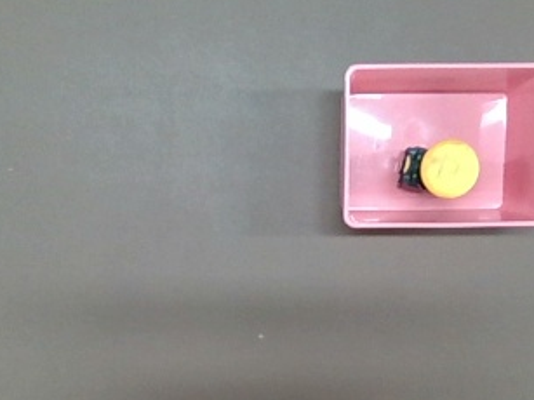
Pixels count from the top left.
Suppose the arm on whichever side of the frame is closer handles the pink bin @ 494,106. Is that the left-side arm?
No.
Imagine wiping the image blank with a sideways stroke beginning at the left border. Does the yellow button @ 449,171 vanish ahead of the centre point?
No.
